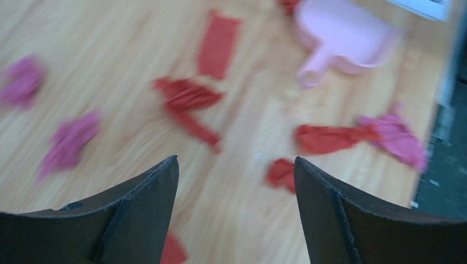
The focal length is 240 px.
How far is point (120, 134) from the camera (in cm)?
30.3
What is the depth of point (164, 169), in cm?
12.0
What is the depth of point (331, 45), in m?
0.347
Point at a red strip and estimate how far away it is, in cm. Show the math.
Location: (218, 43)
Edges: (202, 41), (234, 49)
Span in pixels = √((234 - 202)² + (49 - 41)²) = 33 px
True span ≈ 4.8 cm
Distance = focal length × true span / span in pixels = 240 × 4.8 / 33 = 34.9 cm
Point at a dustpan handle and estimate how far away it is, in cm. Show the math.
Location: (310, 73)
Edges: (303, 85), (328, 50)
Span in pixels = √((328 - 303)² + (85 - 50)²) = 43 px
True span ≈ 6.4 cm
Distance = focal length × true span / span in pixels = 240 × 6.4 / 43 = 35.7 cm
